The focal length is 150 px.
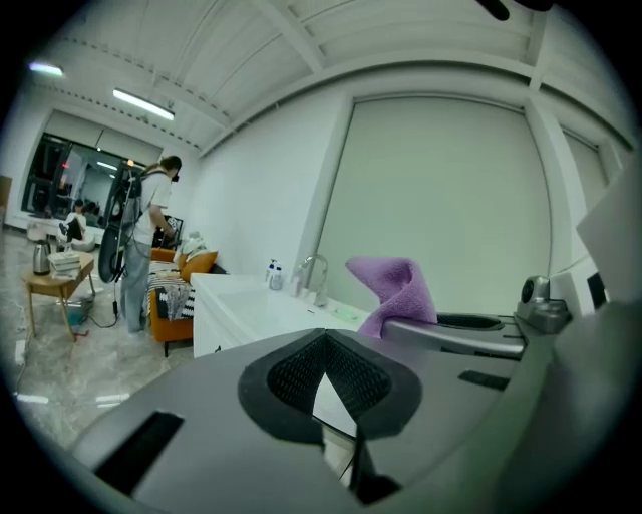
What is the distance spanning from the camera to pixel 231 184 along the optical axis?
1562mm

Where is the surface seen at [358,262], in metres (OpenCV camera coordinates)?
(0.034, 0.007, 0.143)

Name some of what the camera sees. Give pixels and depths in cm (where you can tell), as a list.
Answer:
- person (137, 263)
- cloth (396, 285): 12.1 cm

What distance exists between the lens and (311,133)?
1.04 m

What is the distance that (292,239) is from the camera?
961 millimetres

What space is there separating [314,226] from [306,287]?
1.426ft

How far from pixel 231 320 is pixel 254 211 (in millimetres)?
1064

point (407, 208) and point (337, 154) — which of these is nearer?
point (407, 208)

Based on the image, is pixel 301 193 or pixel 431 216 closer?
pixel 431 216

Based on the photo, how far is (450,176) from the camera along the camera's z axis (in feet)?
2.26

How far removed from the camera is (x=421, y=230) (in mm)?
758

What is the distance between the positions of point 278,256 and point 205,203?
1.97 metres

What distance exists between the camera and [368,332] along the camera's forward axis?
4.69 inches

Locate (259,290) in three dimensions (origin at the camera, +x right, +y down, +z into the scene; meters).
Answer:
(-0.341, 0.187, 0.761)

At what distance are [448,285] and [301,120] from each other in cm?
173.2

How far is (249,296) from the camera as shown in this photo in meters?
0.68

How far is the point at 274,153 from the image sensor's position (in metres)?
1.23

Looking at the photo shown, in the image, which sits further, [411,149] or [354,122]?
[354,122]
